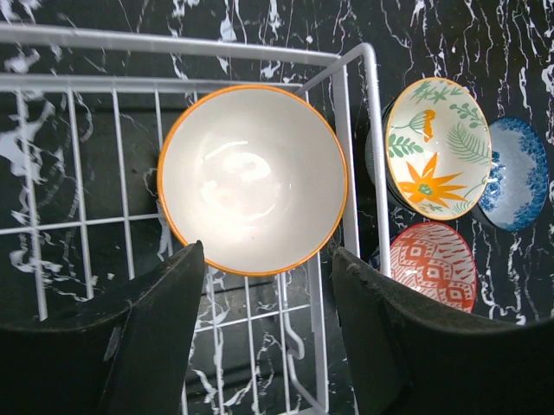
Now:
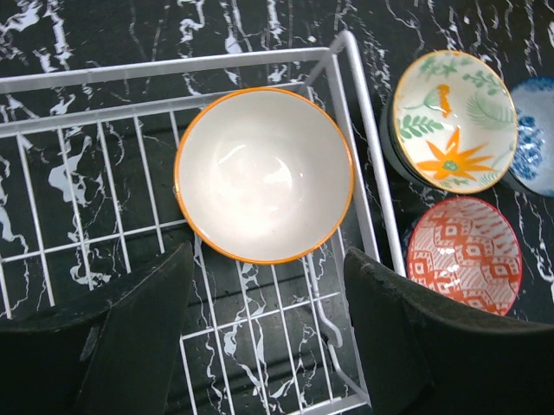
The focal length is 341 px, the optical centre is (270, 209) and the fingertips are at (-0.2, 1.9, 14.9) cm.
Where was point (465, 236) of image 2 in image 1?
[427, 258]
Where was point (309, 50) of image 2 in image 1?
[320, 55]
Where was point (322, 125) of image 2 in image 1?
[323, 136]
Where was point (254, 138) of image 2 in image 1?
[246, 138]
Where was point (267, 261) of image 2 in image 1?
[248, 273]
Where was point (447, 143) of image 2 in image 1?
[425, 168]
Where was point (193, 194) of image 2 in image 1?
[175, 189]
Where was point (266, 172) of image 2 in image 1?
[252, 175]
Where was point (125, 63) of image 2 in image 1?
[108, 29]
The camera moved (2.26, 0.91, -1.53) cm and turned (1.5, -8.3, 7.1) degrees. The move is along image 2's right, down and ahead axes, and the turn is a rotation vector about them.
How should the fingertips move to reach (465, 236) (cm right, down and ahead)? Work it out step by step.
Same point in image 1: (427, 258)
Lens distortion: small
With the camera's turn undone = (427, 258) rotated by (-1.5, 8.3, -7.1) degrees = (498, 247)
Disparity in x = 498 - 465 = 33 px
Pixels from centre = 498 - 270 = 228 px
Depth = (focal length * move right - pixels from centre * move ahead) / disparity = (341 * 2.26 - 228 * (-1.53)) / 33 = (770.66 - (-348.84)) / 33 = 1119.5 / 33 = 33.9 cm
Right of the camera ~ 19.6 cm
Down from the camera ~ 2.7 cm
Offset = (right, down, depth) - fingertips = (19.6, 2.7, 33.9) - (-0.2, 1.9, 14.9) = (19.8, 0.8, 19.0) cm
Would closing now pinch that exact spot? no
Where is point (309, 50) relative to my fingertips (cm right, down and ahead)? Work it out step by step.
Same point in image 1: (320, 55)
Lens distortion: small
With the camera's turn undone = (320, 55) rotated by (-1.5, 8.3, -7.1) degrees = (351, 53)
Disparity in x = 351 - 309 = 42 px
Pixels from centre = 351 - 270 = 81 px
Depth = (focal length * move right - pixels from centre * move ahead) / disparity = (341 * 2.26 - 81 * (-1.53)) / 42 = (770.66 - (-123.93)) / 42 = 894.59 / 42 = 21.3 cm
Right of the camera ~ 2.4 cm
Down from the camera ~ -10.1 cm
Offset = (right, down, depth) - fingertips = (2.4, -10.1, 21.3) - (-0.2, 1.9, 14.9) = (2.6, -12.0, 6.4) cm
Would closing now pinch that exact spot? no
